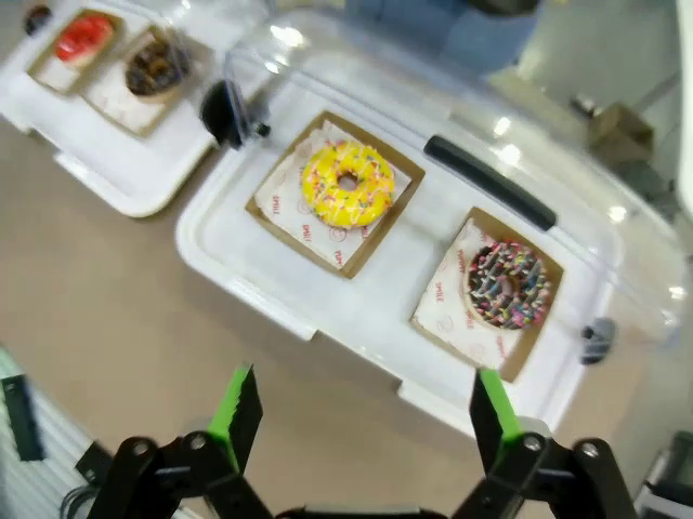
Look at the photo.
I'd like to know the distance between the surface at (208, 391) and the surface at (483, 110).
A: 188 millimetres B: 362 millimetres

B

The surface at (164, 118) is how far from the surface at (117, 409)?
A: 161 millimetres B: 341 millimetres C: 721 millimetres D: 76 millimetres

B

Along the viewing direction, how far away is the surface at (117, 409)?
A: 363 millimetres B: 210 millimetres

A

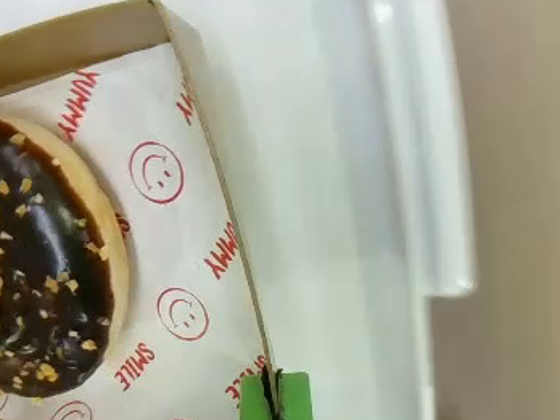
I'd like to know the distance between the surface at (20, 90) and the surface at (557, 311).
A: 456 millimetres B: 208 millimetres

B

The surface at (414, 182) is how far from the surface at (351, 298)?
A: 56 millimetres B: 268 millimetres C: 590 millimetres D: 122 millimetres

A

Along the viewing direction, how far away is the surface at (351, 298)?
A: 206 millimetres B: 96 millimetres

A

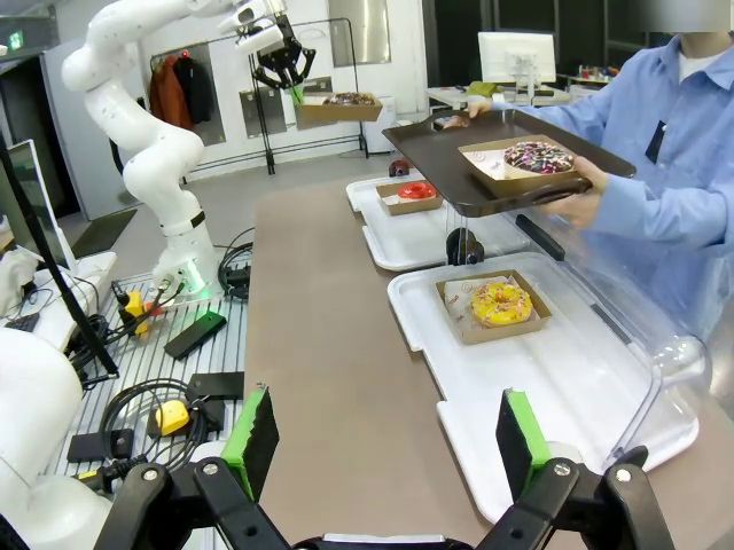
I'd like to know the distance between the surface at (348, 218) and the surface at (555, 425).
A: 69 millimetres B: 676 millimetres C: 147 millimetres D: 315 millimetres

B

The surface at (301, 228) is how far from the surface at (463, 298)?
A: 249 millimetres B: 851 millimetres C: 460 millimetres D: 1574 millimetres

C

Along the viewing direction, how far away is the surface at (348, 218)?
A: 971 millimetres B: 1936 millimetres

A

